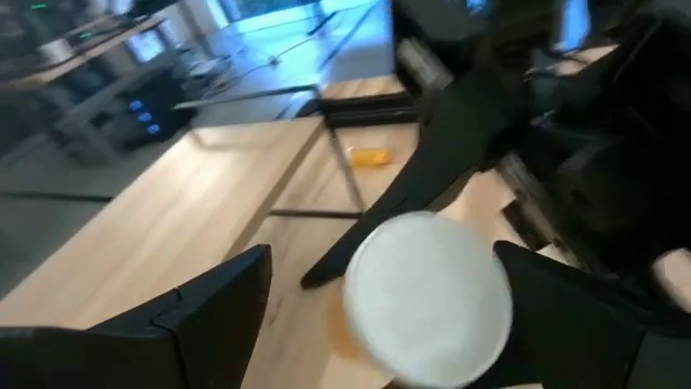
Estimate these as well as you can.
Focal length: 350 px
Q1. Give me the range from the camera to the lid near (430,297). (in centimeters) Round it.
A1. ~9 cm

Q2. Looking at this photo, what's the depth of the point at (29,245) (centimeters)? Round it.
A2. ~235 cm

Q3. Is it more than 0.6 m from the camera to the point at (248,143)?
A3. no

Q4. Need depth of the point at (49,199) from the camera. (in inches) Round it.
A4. ~111 in

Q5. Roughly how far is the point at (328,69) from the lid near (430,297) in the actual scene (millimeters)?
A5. ~3307 mm

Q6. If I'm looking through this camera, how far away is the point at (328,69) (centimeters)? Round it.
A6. ~317 cm

